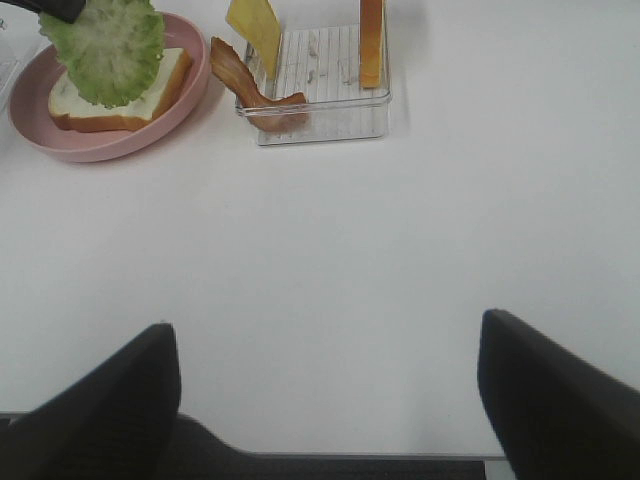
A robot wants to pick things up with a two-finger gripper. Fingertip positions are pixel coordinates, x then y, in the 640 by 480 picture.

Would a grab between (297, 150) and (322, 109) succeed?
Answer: Yes

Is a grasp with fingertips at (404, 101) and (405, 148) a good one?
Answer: No

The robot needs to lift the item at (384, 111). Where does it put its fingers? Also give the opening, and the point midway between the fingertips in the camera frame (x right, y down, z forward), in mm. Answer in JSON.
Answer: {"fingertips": [[282, 145], [292, 100]], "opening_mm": 55, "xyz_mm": [-28, -88, 443]}

